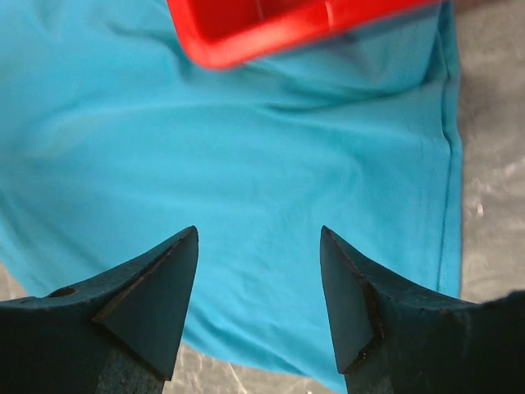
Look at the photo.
**Question:** The teal cloth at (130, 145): nearer than 0.1 meters to the end effector's fingertips?
**Answer:** no

